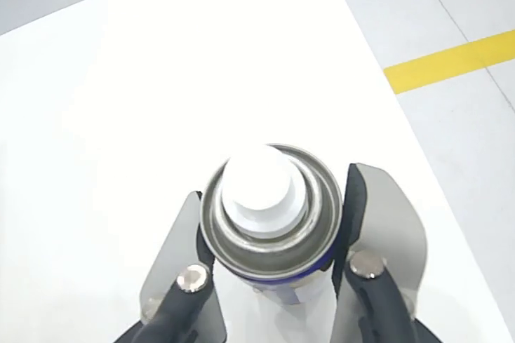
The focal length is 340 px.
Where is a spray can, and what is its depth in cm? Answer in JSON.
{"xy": [269, 214], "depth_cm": 8.7}
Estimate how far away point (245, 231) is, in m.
0.093
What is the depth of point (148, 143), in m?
0.240
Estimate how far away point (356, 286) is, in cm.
8.3
